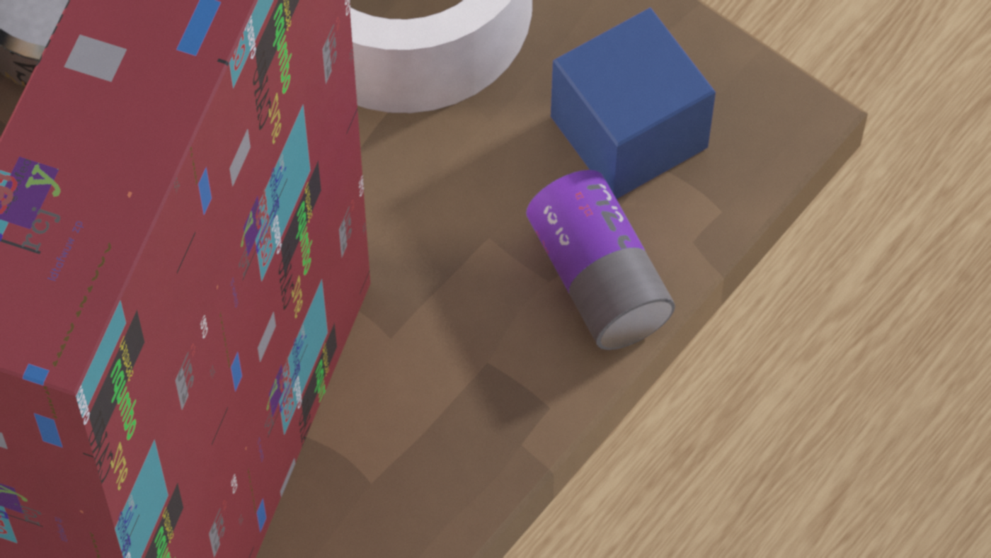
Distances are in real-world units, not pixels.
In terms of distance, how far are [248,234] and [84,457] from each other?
0.391 ft

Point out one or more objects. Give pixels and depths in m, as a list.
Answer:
- battery (600, 260): 1.105 m

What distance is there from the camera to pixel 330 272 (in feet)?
3.472

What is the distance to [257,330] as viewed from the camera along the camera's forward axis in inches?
38.30

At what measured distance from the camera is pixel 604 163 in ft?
3.731

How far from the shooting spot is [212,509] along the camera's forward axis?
0.990 meters

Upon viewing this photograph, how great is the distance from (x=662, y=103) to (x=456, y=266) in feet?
0.331

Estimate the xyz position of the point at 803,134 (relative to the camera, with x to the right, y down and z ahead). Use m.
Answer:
(0.121, -0.057, 1.167)

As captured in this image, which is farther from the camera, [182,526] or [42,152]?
[182,526]

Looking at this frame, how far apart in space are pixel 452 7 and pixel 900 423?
0.916 m

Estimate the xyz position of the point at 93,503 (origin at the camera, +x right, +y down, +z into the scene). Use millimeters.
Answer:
(-117, 65, 859)

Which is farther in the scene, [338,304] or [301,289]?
[338,304]

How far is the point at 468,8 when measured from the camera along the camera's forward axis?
1136 mm

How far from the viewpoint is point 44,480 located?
0.856 m

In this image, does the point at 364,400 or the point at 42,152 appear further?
the point at 364,400

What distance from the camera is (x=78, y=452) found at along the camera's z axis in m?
0.825

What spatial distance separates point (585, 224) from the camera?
1.112m

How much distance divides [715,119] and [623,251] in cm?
9.1
